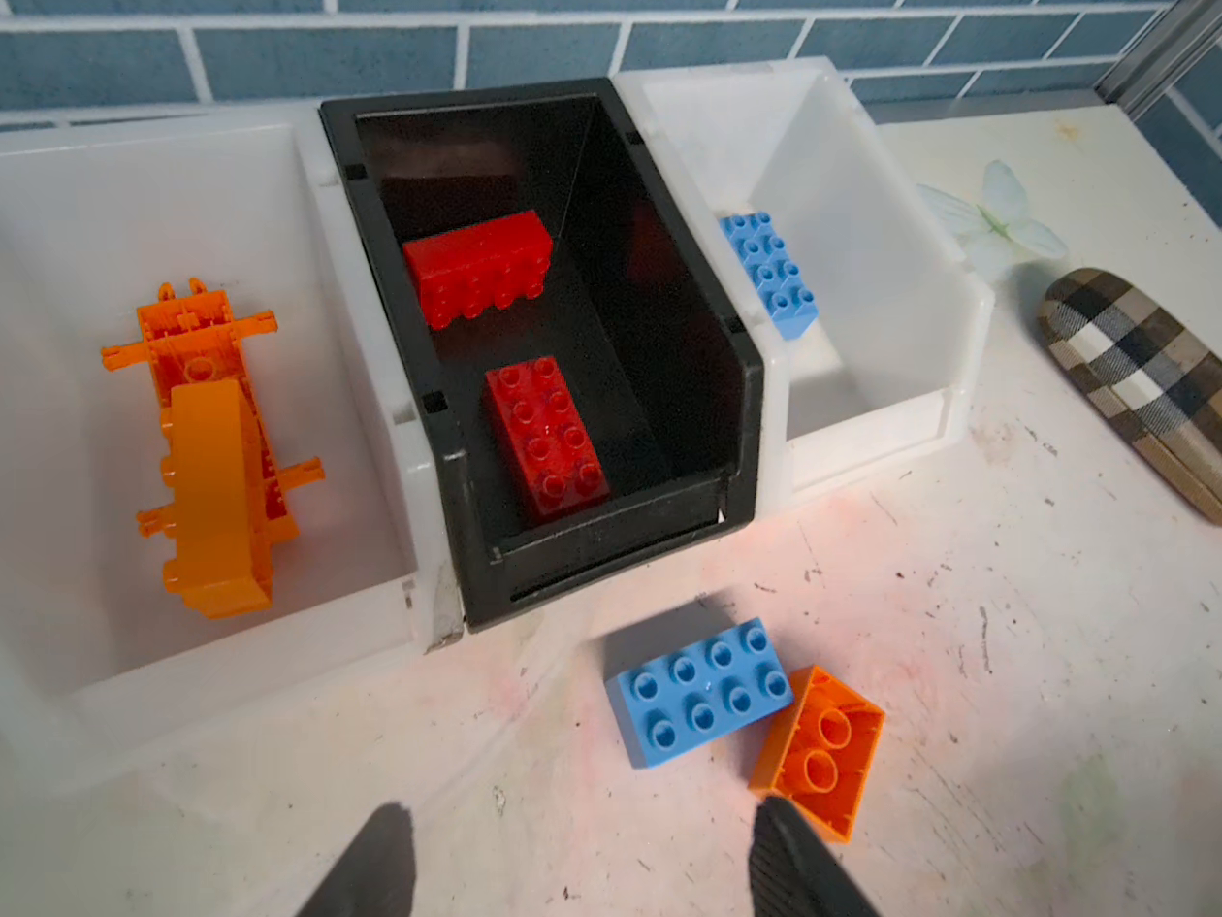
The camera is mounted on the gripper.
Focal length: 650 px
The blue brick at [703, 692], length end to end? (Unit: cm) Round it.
7 cm.
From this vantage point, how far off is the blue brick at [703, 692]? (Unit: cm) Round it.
24 cm.
